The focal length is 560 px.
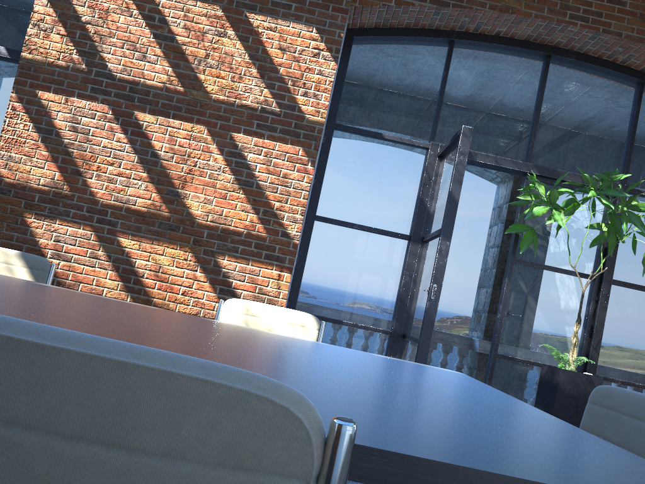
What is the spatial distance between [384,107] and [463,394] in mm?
3687

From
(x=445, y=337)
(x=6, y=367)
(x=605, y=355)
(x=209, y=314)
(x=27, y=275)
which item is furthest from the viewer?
(x=445, y=337)

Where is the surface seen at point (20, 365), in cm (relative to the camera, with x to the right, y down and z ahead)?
(-24, 8, 44)

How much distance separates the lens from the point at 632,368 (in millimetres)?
4818

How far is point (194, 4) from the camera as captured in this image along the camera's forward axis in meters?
4.41

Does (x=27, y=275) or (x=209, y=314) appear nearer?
(x=27, y=275)

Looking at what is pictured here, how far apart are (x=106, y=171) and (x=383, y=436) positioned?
4005 millimetres

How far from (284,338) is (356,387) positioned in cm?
106

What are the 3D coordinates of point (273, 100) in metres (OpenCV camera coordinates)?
(-0.39, -1.29, 4.38)

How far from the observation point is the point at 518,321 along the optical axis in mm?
4816

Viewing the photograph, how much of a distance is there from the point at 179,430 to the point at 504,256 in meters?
8.01

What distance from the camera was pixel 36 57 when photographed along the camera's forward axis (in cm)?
435

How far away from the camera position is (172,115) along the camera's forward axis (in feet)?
14.3

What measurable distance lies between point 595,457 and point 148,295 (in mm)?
3691

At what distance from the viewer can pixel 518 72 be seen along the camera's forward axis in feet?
16.2

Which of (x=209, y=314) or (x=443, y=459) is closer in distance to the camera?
(x=443, y=459)

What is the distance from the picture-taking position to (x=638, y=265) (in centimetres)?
488

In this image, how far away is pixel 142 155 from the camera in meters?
4.33

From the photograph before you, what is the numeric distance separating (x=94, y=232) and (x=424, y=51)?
319cm

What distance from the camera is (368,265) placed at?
4807mm

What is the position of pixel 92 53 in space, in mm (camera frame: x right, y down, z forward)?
(-1800, -1645, 4365)

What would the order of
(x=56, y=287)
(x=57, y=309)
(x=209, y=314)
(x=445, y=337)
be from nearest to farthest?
1. (x=57, y=309)
2. (x=56, y=287)
3. (x=209, y=314)
4. (x=445, y=337)

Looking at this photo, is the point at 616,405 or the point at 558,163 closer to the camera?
the point at 616,405
